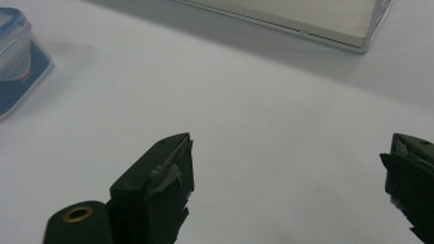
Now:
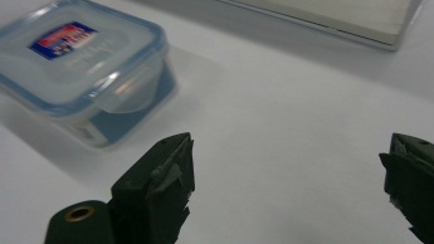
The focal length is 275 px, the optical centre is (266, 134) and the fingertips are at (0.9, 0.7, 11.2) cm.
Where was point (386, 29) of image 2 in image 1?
[353, 32]
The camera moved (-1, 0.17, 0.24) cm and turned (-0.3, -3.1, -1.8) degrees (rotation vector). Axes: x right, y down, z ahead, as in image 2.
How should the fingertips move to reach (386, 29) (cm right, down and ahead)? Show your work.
Match in image 1: (353, 32)
Lens distortion: small
With the camera's turn undone = (353, 32) rotated by (0.3, 3.1, 1.8) degrees = (373, 31)
Parallax in x = 373 − 386 = -13 px
Pixels from centre = 373 − 266 = 107 px
Depth = (focal length × move right − pixels from centre × move ahead) / parallax = (275 × (-1) − 107 × 0.24) / (-13) = (-275 − 25.68) / (-13) = -300.68 / (-13) = 23.1 cm
Right of the camera ≈ 10.3 cm
Down from the camera ≈ -8.9 cm
Offset = (right, down, depth) − fingertips = (10.3, -8.9, 23.1) − (0.9, 0.7, 11.2) = (9.4, -9.6, 11.9) cm
Between the fingers? no
